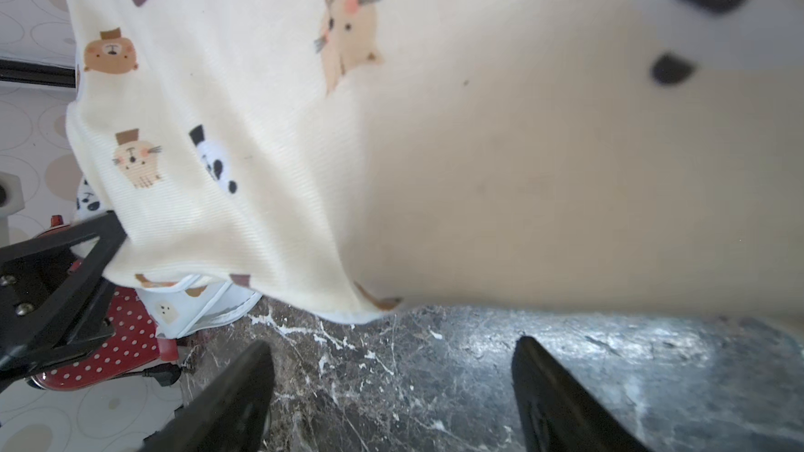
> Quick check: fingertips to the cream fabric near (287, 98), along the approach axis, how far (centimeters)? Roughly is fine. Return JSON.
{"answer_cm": 6}
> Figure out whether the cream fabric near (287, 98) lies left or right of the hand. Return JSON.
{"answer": "left"}
